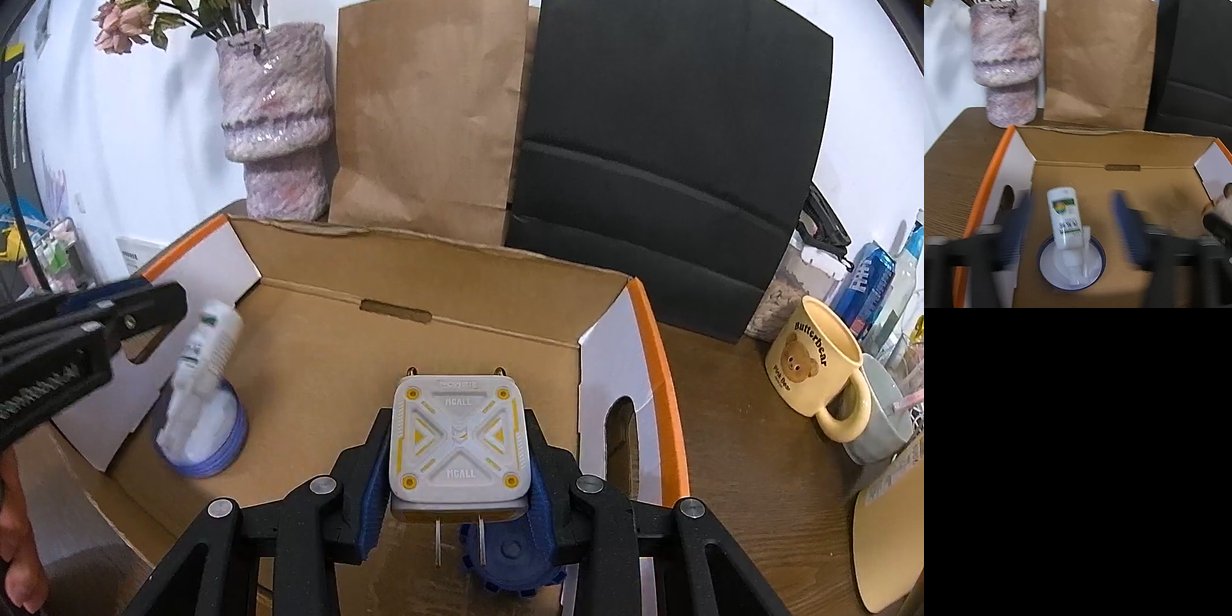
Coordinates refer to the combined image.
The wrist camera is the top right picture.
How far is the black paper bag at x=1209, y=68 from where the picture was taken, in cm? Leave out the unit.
24.4
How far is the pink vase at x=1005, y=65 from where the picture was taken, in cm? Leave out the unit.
25.0
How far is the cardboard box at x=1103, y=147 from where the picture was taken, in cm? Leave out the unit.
25.8
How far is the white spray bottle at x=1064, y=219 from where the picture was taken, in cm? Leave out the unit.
16.0
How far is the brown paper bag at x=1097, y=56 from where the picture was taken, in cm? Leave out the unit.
29.1
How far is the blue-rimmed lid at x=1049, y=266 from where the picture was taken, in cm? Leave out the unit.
16.1
